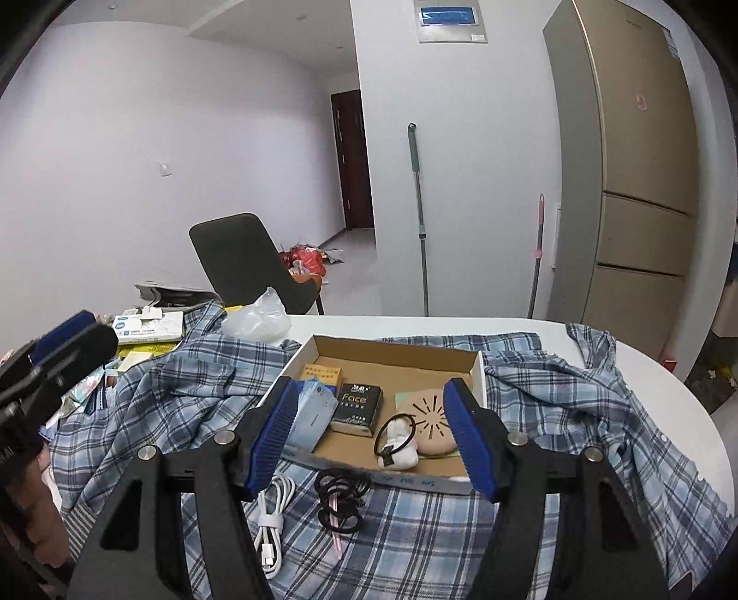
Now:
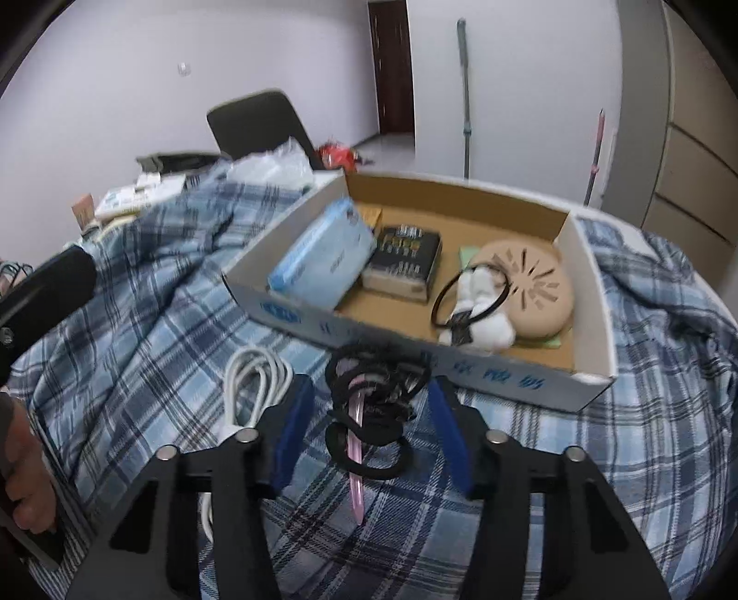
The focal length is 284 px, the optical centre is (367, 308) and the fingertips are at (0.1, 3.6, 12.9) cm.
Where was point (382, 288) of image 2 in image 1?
[343, 430]
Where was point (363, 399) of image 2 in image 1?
[336, 497]
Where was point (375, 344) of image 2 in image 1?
[339, 469]
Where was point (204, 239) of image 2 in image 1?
[216, 387]
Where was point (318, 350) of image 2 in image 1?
[308, 470]
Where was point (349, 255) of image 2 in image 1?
[321, 414]
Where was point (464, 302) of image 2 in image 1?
[390, 439]
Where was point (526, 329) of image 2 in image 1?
[431, 450]
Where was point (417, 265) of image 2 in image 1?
[363, 417]
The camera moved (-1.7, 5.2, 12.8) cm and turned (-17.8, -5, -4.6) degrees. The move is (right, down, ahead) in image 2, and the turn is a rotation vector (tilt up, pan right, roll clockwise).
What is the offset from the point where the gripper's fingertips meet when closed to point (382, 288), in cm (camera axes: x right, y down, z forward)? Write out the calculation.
Same point in image 1: (343, 430)
Lens distortion: too large to triangulate
Depth ≈ 19.9 cm
Right of the camera = (x − centre x) × depth / focal length = (382 − 367) × 19.9 / 284 = 1.1 cm
Down from the camera = (y − centre y) × depth / focal length = (288 − 308) × 19.9 / 284 = -1.4 cm
From the fingertips = (right, down, depth) − fingertips = (1.1, -1.4, 19.9) − (0.1, 3.6, 12.9) = (1.0, -5.0, 7.0) cm
If I closed now, would that point be between the fingertips? no
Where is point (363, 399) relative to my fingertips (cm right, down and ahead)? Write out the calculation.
Same point in image 1: (336, 497)
Lens distortion: too large to triangulate
Depth ≈ 13.0 cm
Right of the camera = (x − centre x) × depth / focal length = (363 − 367) × 13.0 / 284 = -0.2 cm
Down from the camera = (y − centre y) × depth / focal length = (399 − 308) × 13.0 / 284 = 4.2 cm
From the fingertips = (right, down, depth) − fingertips = (-0.2, 4.2, 13.0) − (0.1, 3.6, 12.9) = (-0.3, 0.6, 0.1) cm
If I closed now, would that point be between the fingertips? yes
